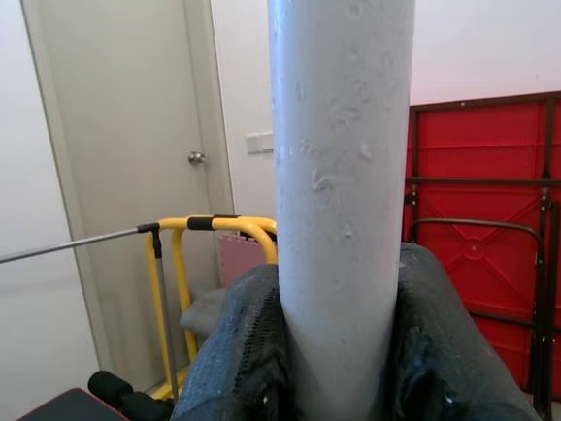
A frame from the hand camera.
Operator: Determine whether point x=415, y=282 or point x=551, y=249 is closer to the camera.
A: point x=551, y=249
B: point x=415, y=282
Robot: B: point x=415, y=282
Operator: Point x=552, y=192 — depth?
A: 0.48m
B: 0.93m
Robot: B: 0.93m
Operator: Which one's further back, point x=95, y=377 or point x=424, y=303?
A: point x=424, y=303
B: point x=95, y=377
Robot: B: point x=95, y=377
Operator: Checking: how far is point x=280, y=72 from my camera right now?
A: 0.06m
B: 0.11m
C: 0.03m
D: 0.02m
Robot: A: 0.06m
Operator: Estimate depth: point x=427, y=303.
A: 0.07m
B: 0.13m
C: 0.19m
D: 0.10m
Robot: A: 0.07m
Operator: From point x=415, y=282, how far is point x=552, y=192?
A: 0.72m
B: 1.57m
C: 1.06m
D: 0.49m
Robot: C: 1.06m
